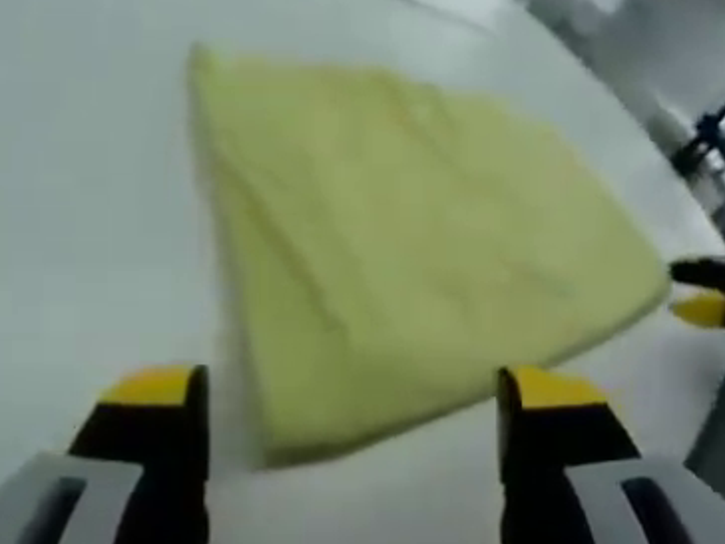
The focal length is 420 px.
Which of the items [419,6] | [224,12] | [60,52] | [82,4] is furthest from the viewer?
[419,6]

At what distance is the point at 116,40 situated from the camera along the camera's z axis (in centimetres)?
18.6

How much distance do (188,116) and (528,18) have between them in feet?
3.22

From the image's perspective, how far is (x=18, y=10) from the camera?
0.16 meters

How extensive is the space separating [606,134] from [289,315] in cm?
59.6

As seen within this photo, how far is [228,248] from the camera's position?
158 millimetres

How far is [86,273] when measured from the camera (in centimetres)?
12.4

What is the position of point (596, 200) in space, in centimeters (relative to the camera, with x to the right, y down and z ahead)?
(21.2, -5.6, 33.7)

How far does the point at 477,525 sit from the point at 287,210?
0.15 m

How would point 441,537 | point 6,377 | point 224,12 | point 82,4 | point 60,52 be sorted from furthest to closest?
point 224,12
point 82,4
point 60,52
point 441,537
point 6,377

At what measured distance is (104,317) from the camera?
0.397ft

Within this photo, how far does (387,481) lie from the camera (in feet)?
0.45

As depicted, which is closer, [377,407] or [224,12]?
[377,407]

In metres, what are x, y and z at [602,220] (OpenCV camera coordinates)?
(0.208, -0.036, 0.323)

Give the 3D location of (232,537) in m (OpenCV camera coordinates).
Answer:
(-0.037, 0.082, 0.105)

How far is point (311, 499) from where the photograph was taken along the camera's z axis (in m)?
0.12

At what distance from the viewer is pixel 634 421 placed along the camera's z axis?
213mm

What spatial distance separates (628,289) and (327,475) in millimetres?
273

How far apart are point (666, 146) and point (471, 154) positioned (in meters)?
2.24

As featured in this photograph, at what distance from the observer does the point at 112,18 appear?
19.3 centimetres

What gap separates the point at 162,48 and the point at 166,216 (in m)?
0.12

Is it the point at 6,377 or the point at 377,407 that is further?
the point at 377,407

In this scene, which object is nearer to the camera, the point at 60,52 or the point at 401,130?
the point at 60,52
